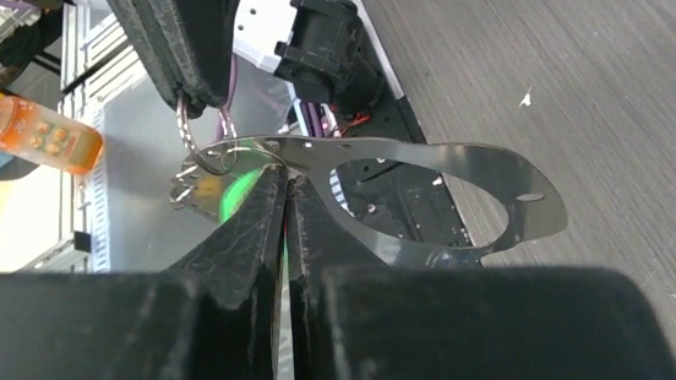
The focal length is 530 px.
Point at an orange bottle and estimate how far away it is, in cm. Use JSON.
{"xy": [21, 126], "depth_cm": 72.6}
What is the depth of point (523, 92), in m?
0.488
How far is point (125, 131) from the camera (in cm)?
82.3
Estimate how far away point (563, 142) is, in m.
0.453
